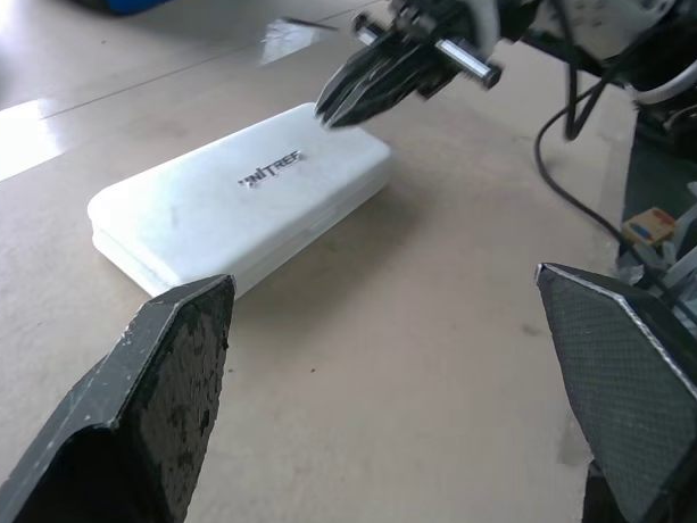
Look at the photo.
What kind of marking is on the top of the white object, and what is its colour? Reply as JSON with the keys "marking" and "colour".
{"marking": "printed lettering", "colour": "black"}
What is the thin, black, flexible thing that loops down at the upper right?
A cable
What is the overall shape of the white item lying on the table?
A rectangular box with rounded corners
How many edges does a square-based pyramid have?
A square-based pyramid has eight edges.
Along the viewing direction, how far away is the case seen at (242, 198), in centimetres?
Looks like 24.8 cm.
